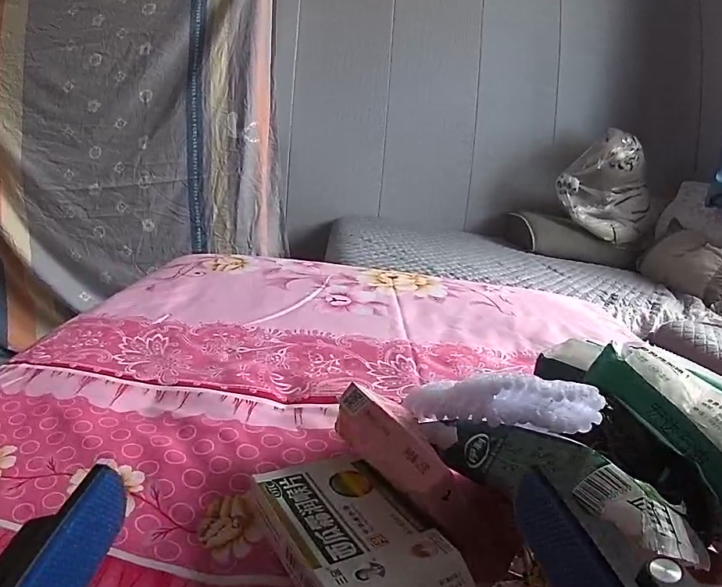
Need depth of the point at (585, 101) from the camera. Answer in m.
2.02 m
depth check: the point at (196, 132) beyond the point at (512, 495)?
Yes
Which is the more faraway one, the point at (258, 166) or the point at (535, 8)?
The point at (535, 8)
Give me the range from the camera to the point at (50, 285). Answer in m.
1.45 m
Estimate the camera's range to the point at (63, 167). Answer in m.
1.38 m
